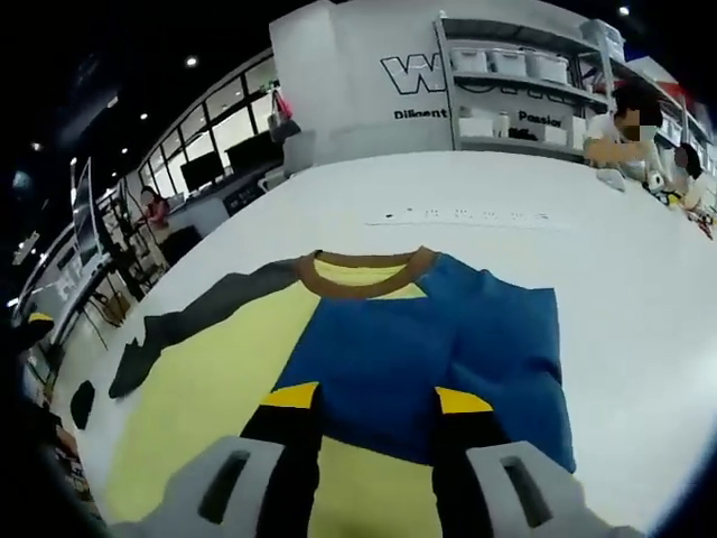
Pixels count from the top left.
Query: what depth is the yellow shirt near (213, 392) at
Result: 14.1 cm
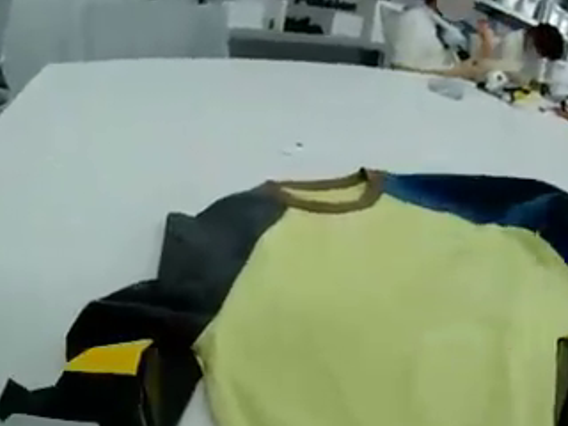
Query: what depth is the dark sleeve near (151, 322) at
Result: 20.7 cm
